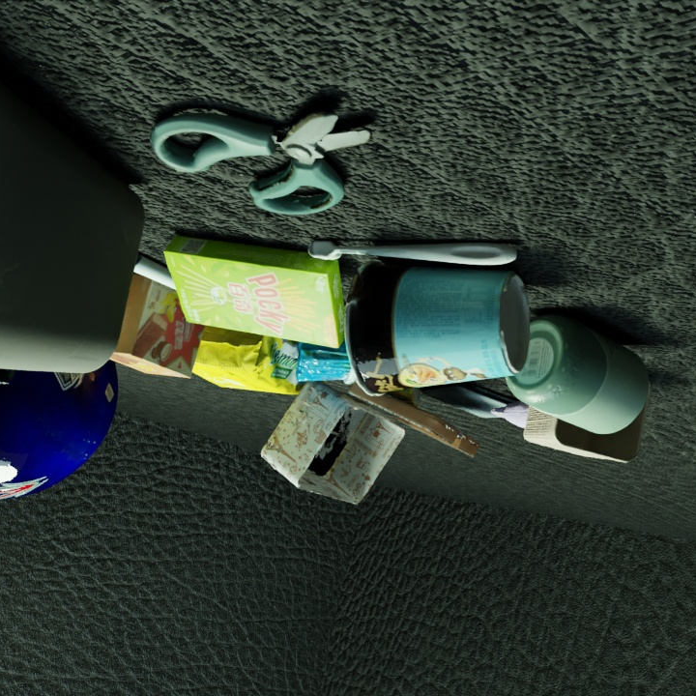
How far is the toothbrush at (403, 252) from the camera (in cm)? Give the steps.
Opposite edges: (308, 251), (517, 255)
Physical span across the line of sight ~ 15.7 cm
Span in pixels = sqrt((517 - 308)**2 + (255 - 251)**2) = 209 px
Focal length ~ 890 px
Depth = focal length * physical span / span in pixels = 890 * 15.7 / 209 = 66.9 cm
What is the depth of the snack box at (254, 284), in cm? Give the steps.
Opposite edges: (167, 269), (343, 299)
Physical span across the line of sight ~ 15.8 cm
Span in pixels = sqrt((343 - 167)**2 + (299 - 269)**2) = 179 px
Depth = focal length * physical span / span in pixels = 890 * 15.8 / 179 = 78.6 cm
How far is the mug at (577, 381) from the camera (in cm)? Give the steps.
Opposite edges: (527, 352), (646, 402)
Physical span across the line of sight ~ 11.3 cm
Span in pixels = sqrt((646 - 527)**2 + (402 - 352)**2) = 129 px
Depth = focal length * physical span / span in pixels = 890 * 11.3 / 129 = 78.0 cm
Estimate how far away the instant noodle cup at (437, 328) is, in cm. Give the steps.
Opposite edges: (345, 327), (529, 327)
Physical span across the line of sight ~ 14.3 cm
Span in pixels = 529 - 345 = 184 px
Depth = focal length * physical span / span in pixels = 890 * 14.3 / 184 = 69.2 cm
